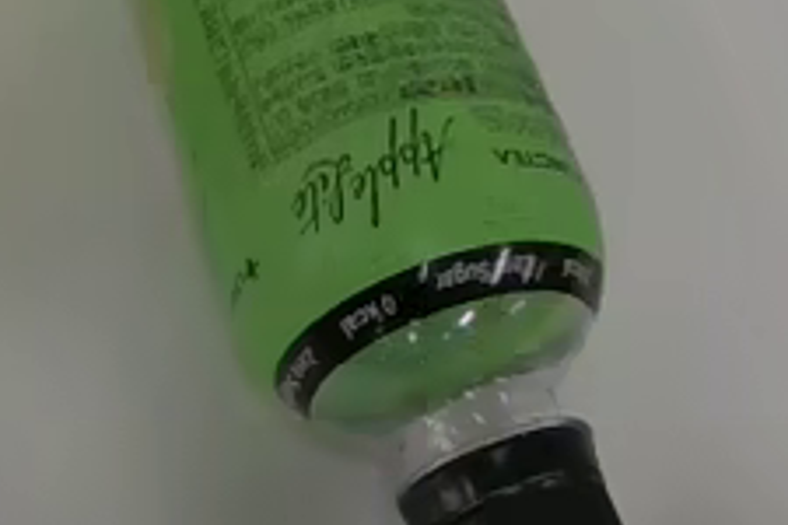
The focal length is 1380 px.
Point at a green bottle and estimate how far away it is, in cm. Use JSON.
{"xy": [376, 183], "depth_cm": 20.4}
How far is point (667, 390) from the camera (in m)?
0.264
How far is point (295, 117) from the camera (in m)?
0.212
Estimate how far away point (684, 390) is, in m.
0.264
